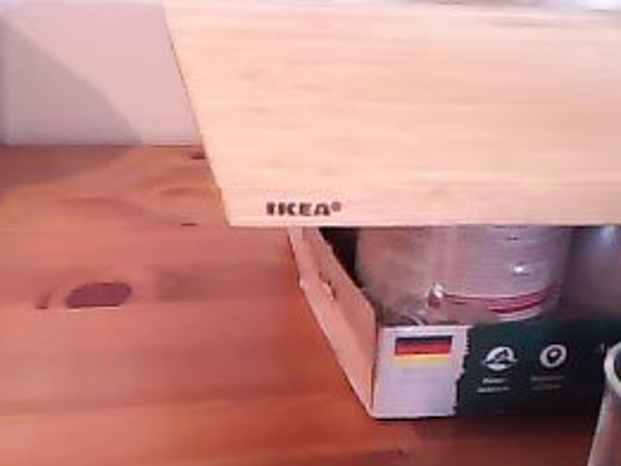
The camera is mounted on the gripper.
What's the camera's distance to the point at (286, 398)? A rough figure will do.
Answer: About 524mm from the camera.
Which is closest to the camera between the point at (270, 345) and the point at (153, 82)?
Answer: The nearer one is the point at (270, 345).
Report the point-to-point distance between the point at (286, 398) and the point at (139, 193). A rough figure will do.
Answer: Somewhere around 253mm.
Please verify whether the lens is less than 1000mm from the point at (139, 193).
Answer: Yes
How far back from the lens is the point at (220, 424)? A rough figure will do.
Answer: About 501mm.
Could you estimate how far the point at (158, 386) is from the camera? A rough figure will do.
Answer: Approximately 523mm.
